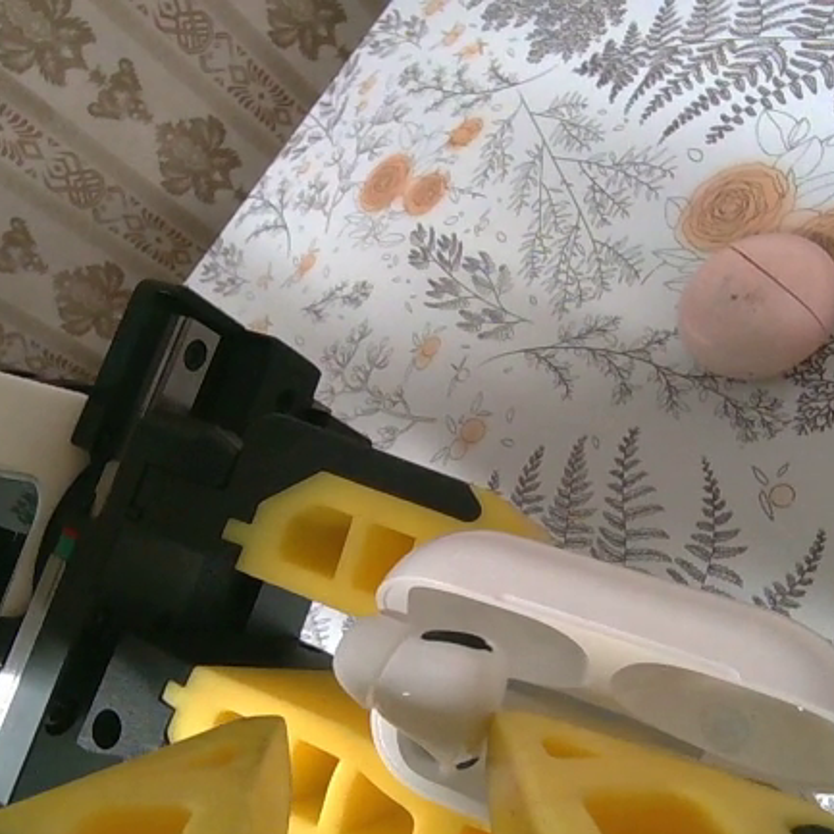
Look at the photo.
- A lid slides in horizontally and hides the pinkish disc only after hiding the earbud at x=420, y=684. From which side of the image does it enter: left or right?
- left
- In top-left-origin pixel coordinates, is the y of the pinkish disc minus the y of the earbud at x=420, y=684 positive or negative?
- negative
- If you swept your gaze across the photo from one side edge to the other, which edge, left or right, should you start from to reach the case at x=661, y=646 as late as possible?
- left
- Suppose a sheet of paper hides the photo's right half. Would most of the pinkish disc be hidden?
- yes
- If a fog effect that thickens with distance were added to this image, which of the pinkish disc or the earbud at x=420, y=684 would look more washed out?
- the pinkish disc
